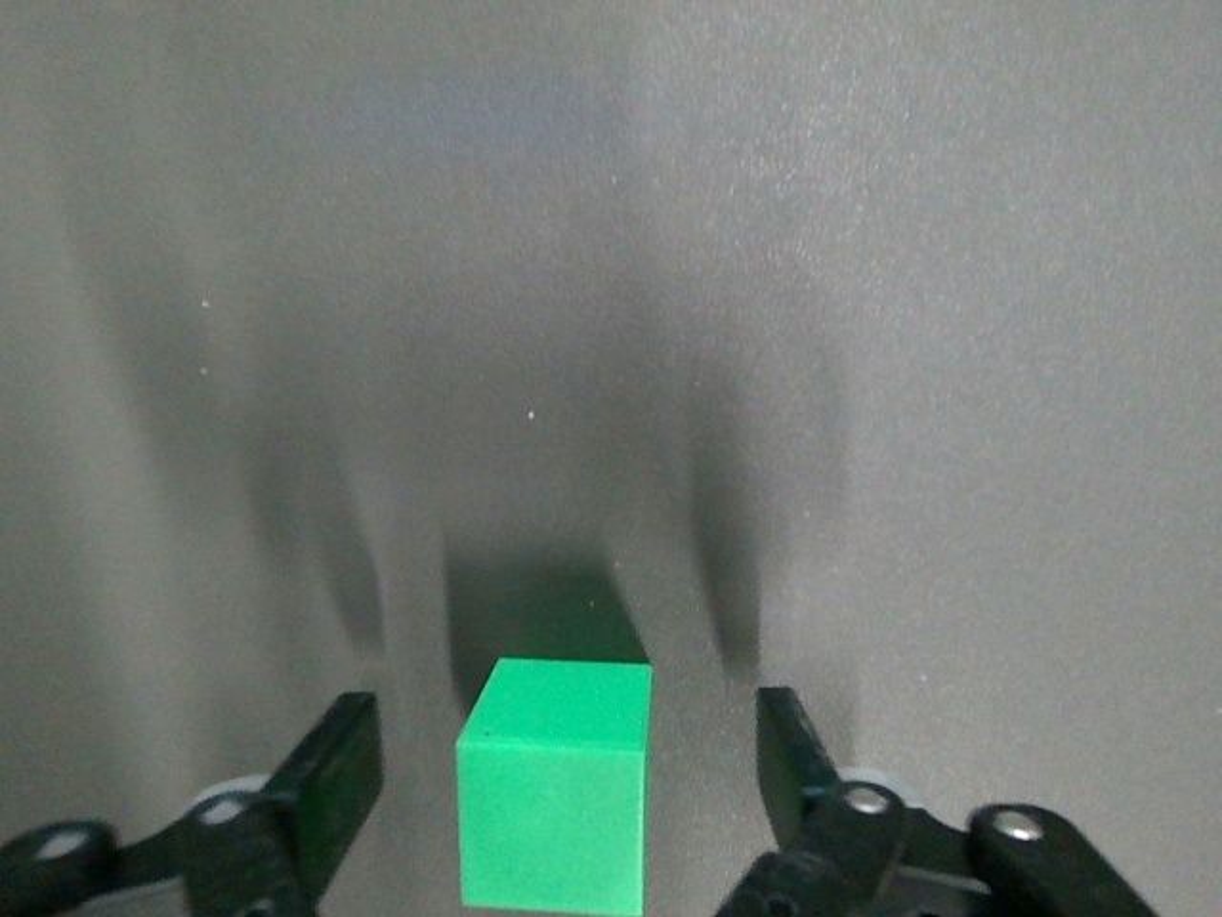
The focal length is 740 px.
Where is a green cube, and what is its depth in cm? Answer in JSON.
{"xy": [554, 744], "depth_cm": 13.4}
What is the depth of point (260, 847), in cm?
10.1
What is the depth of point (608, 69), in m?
0.14
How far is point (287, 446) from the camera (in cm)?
15.7
